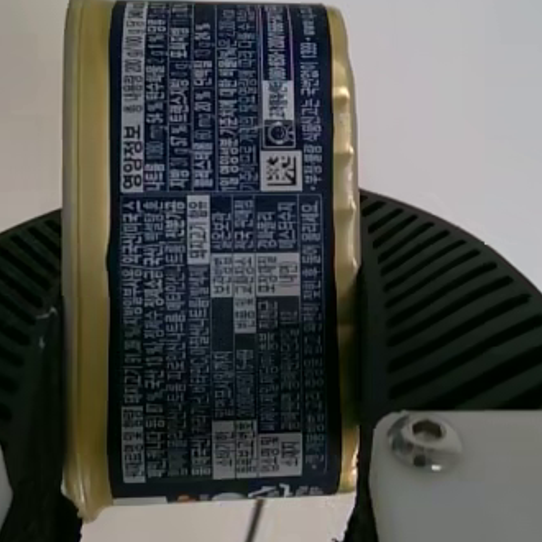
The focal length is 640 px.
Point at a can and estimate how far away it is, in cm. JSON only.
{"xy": [211, 161], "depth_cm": 10.3}
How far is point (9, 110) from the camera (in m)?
0.489
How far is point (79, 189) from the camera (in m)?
0.100
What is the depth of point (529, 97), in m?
0.587
